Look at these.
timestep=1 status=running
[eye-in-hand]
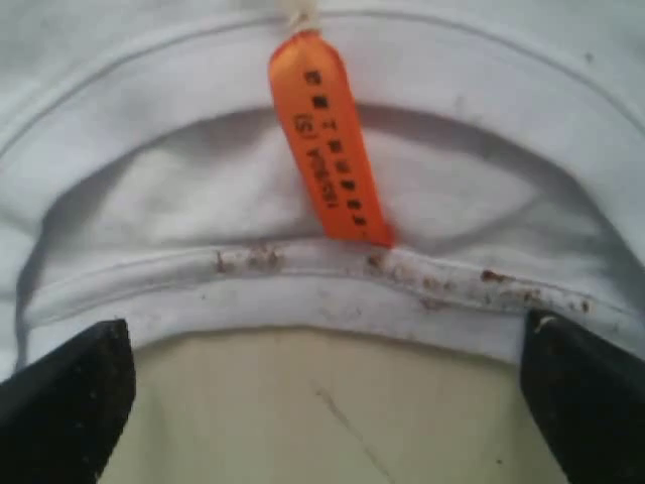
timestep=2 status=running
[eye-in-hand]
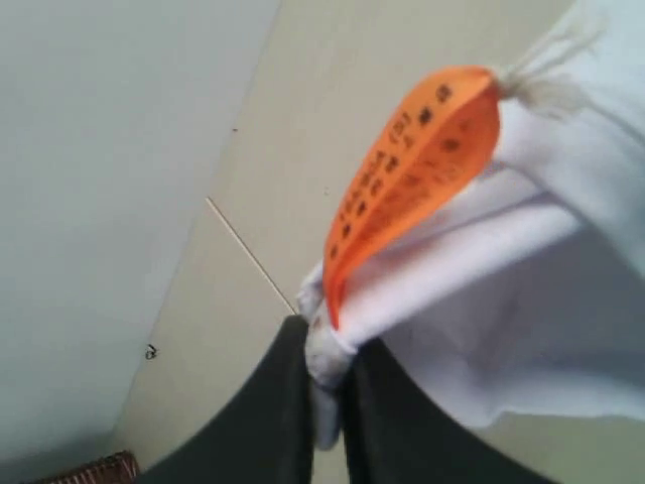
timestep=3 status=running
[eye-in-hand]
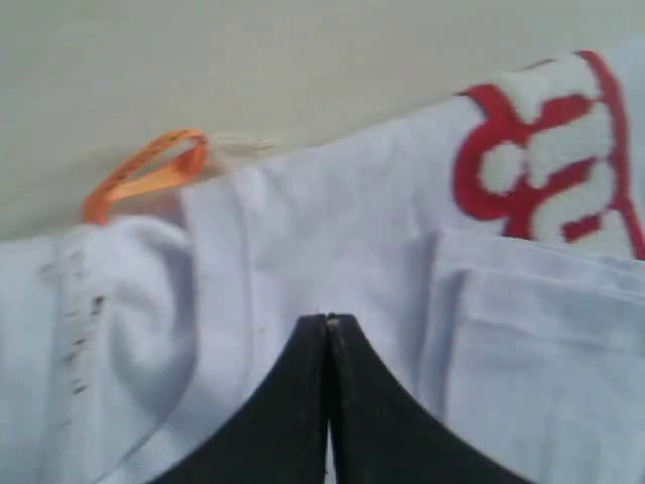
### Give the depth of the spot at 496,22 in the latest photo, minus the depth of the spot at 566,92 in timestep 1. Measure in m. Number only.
0.145

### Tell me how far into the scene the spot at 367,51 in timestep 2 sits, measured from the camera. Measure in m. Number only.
0.558

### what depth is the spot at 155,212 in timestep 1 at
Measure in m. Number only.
0.126

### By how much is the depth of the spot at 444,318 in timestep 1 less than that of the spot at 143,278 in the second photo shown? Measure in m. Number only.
0.686

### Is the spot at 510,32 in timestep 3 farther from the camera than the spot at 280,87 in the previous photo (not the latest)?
nope

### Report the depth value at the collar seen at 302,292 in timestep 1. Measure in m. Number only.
0.130

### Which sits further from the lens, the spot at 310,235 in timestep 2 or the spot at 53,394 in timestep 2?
spot at 53,394 in timestep 2

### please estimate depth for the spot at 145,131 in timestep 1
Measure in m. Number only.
0.118

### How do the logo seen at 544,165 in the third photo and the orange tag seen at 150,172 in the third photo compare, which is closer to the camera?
orange tag

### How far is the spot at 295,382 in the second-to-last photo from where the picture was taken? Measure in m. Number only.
0.085

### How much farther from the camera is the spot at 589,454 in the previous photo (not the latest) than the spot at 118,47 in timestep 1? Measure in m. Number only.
0.294

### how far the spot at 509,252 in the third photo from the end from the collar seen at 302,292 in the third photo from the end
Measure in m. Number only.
0.052

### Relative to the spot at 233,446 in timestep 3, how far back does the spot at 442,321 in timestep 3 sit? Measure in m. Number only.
0.133

